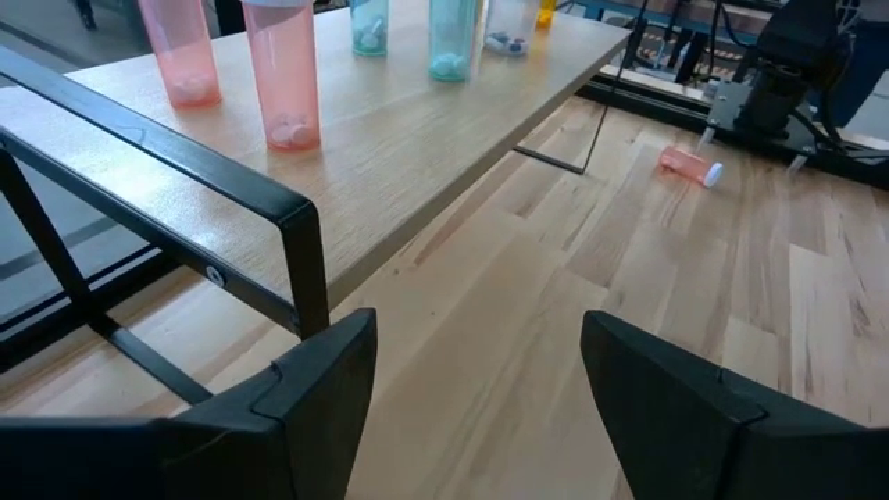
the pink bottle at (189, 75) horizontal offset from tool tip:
Left: 126 millimeters.
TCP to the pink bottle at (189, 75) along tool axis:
118 millimeters.
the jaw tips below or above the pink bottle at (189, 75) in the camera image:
Below.
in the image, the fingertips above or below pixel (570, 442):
Above.
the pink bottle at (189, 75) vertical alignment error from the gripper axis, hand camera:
Up: 62 millimeters.
